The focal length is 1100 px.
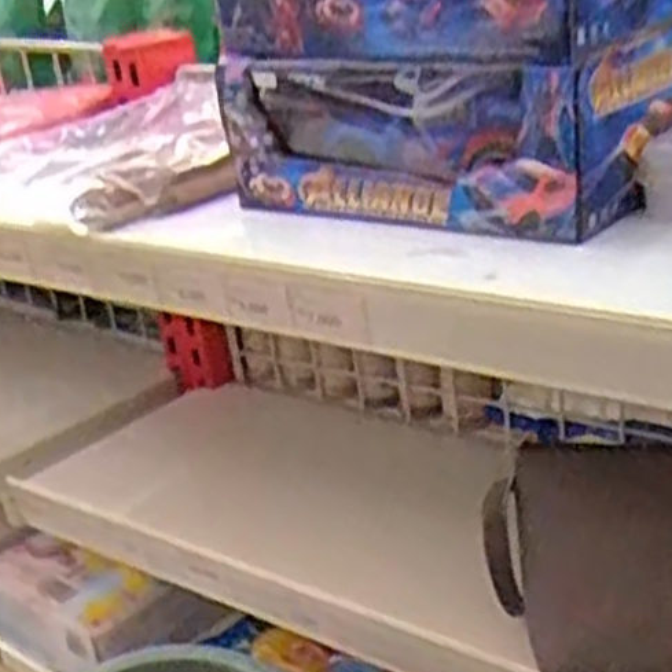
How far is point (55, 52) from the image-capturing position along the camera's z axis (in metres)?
1.107

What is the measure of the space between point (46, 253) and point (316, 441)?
313 millimetres

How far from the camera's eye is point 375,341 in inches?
22.05

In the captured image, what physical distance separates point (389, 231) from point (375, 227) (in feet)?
0.035

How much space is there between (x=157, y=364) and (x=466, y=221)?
1.974ft

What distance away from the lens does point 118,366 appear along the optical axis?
1.206m

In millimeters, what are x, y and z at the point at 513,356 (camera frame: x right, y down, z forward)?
(82, 10, 506)

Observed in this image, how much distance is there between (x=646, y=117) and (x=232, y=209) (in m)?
0.297

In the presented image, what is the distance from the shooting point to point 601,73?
22.86 inches

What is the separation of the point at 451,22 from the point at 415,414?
0.410 m

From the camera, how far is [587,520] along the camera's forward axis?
589 millimetres

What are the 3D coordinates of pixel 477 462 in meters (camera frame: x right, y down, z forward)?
(0.109, 0.098, 0.836)

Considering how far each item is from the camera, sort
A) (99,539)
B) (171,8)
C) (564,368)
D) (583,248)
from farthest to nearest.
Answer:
(171,8) → (99,539) → (583,248) → (564,368)

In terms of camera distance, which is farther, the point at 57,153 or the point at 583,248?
the point at 57,153

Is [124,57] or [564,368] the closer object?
[564,368]

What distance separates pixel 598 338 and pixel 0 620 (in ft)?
2.647

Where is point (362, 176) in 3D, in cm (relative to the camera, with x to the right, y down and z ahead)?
(1.6, -9.5, 66.9)

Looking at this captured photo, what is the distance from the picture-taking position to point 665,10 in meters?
0.616

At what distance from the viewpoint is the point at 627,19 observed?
0.588m

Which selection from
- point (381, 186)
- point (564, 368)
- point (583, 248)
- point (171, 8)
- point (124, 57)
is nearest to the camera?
point (564, 368)

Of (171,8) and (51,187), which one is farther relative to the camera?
(171,8)

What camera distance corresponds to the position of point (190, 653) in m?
0.644

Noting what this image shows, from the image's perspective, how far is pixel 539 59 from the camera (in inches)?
22.18
